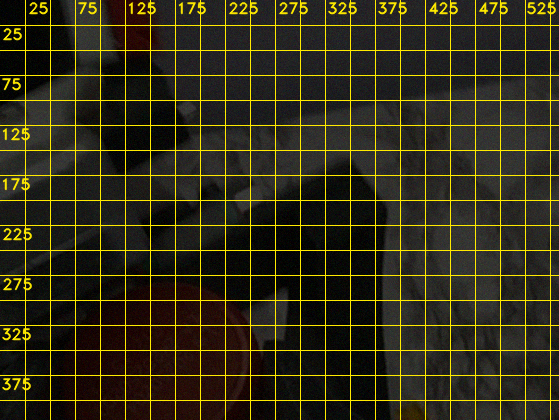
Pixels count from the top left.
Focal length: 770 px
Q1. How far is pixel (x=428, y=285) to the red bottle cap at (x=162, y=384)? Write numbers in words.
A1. Fifty centimetres

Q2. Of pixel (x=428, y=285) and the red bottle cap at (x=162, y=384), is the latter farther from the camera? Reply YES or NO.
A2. NO

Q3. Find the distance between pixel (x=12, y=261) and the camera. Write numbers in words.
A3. Twelve centimetres

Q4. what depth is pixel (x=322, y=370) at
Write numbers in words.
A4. Twenty-two centimetres

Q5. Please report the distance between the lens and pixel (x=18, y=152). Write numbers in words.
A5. Twelve centimetres

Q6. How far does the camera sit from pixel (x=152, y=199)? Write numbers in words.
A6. Eighteen centimetres

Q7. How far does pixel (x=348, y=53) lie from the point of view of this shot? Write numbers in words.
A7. Seventy-seven centimetres

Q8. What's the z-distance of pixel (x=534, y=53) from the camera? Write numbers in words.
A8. Eighty-one centimetres

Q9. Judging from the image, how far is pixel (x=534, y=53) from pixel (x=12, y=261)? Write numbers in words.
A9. Seventy-six centimetres

